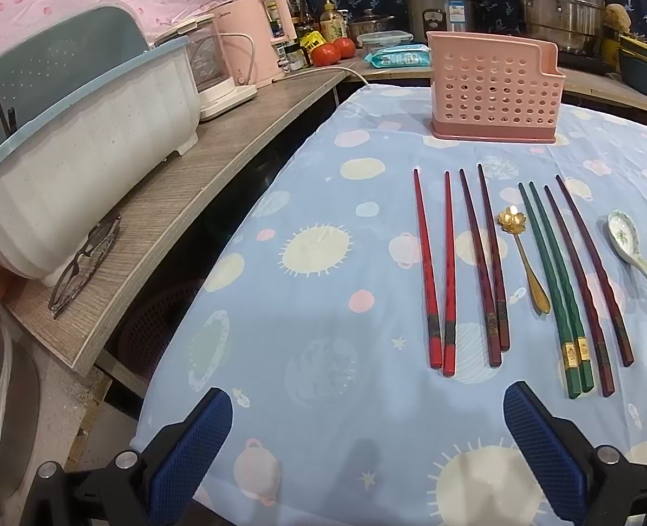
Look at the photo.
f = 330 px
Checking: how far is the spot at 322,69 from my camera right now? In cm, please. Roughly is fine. About 66 cm.
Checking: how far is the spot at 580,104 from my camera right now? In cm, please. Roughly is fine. About 54 cm.
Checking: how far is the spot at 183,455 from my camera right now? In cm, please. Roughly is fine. About 7 cm.
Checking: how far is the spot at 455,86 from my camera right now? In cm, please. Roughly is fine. About 35 cm.
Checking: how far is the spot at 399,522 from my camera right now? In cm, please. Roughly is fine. About 14 cm.
